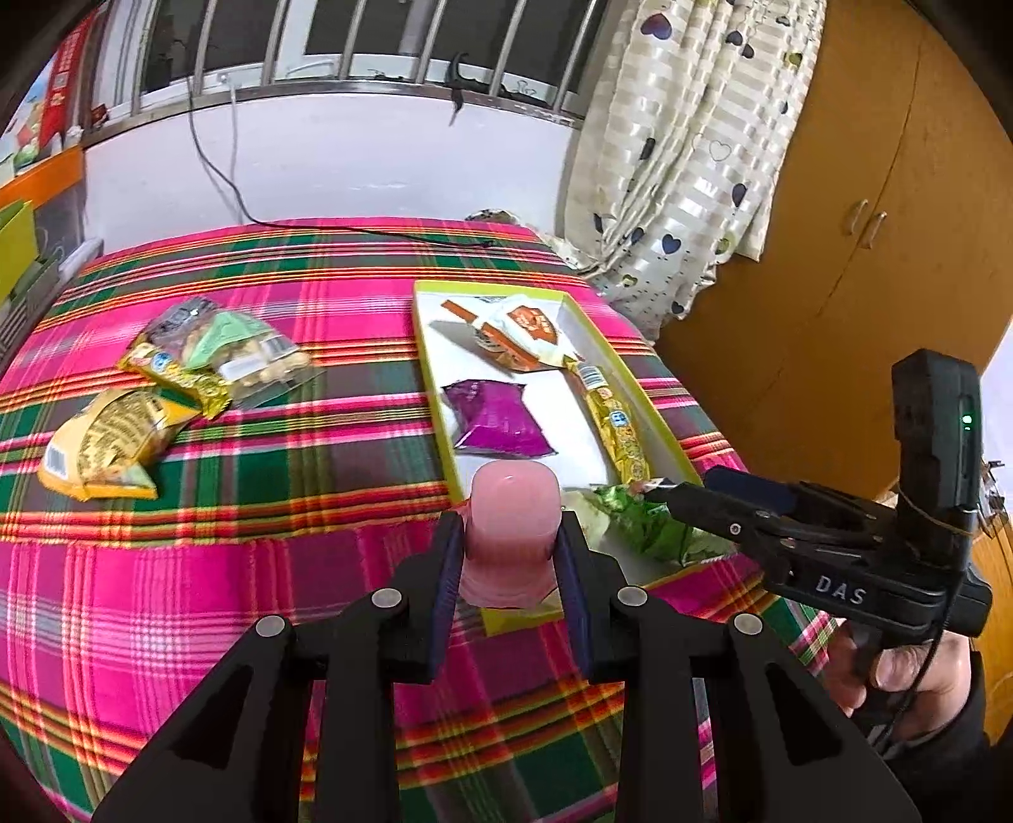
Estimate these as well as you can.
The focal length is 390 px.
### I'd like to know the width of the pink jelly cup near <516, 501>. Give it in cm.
The pink jelly cup near <516, 501>: about 2.5 cm.

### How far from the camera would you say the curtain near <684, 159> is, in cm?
Depth: 59.3 cm.

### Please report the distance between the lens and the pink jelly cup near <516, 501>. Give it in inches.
That's 4.0 in.

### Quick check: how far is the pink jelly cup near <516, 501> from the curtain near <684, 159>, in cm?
83.3 cm

